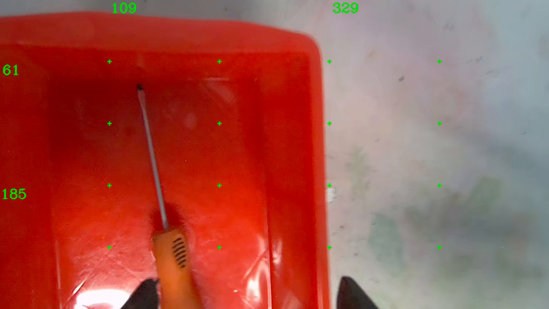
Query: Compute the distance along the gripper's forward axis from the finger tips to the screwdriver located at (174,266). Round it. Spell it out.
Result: Four centimetres.
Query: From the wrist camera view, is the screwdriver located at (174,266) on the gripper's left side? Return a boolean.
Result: True
